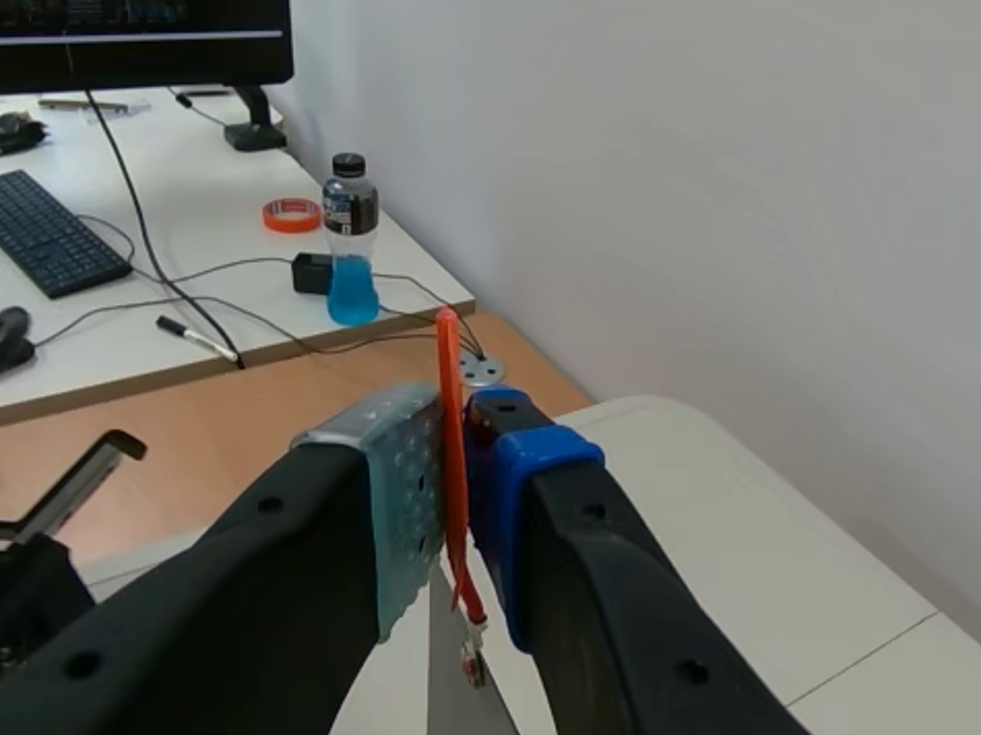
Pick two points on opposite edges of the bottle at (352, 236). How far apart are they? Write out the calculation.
Physical span ≈ 22.0 cm
Edge pixels: (348, 153), (357, 322)
Apparent span = sqrt((357 - 348)^2 + (322 - 153)^2) = 169 px
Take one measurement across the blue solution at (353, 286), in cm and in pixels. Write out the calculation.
Physical span ≈ 9.0 cm
Edge pixels: (353, 257), (353, 325)
Apparent span = 325 - 257 = 68 px
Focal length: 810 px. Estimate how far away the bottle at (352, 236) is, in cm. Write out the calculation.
Distance from the camera = focal length * physical span / apparent span = 810 * 22.0 / 169 = 105.4 cm
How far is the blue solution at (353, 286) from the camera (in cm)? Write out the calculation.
Distance from the camera = focal length * physical span / apparent span = 810 * 9.0 / 68 = 107.2 cm
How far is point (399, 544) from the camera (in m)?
0.112
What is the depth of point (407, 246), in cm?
125.1
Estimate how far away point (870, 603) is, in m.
0.527
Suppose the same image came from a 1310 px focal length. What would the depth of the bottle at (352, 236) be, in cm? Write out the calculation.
Distance from the camera = focal length * physical span / apparent span = 1310 * 22.0 / 169 = 170.5 cm
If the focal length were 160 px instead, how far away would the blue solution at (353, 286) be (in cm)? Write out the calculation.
Distance from the camera = focal length * physical span / apparent span = 160 * 9.0 / 68 = 21.2 cm
